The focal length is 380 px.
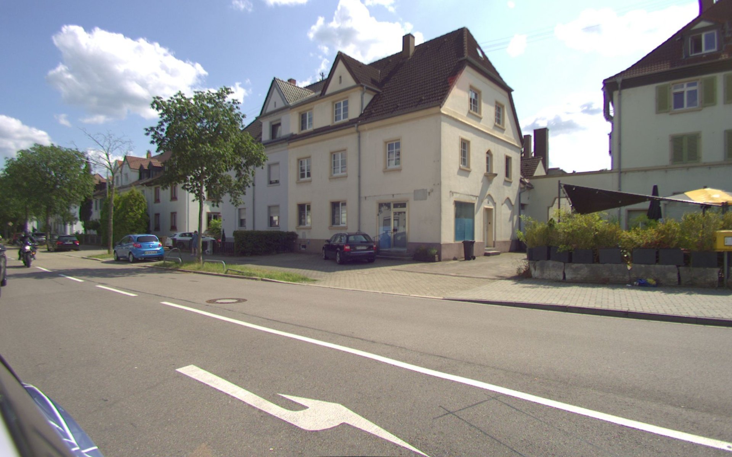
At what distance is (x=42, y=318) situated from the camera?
670 centimetres

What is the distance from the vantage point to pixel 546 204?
26.2m

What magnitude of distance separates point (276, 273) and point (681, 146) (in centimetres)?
2356

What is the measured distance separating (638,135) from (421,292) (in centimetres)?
2107

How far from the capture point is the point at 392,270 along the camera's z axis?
15239 mm

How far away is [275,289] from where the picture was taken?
10.8 metres

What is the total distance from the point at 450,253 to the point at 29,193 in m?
42.2

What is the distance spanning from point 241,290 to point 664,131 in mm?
25097

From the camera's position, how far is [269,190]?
90.1 feet

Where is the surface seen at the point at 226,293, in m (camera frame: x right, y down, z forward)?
(-3.42, 1.65, 9.69)

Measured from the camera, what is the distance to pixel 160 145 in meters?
16.7

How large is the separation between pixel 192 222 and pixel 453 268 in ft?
98.7

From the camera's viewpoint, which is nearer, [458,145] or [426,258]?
[426,258]

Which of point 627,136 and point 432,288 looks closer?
point 432,288

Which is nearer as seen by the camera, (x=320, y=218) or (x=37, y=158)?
(x=320, y=218)

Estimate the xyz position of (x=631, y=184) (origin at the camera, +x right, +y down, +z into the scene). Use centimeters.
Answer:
(1652, -254, 2314)

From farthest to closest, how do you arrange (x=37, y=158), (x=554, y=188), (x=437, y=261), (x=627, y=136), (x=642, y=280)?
(x=37, y=158), (x=554, y=188), (x=627, y=136), (x=437, y=261), (x=642, y=280)

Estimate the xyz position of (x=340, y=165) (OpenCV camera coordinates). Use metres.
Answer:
(-1.19, -3.59, 22.84)

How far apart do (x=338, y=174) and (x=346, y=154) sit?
4.68ft

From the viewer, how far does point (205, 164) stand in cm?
1530

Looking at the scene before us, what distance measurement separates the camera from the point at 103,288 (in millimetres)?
10632

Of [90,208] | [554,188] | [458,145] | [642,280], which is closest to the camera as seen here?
[642,280]

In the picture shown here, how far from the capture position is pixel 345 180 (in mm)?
22341
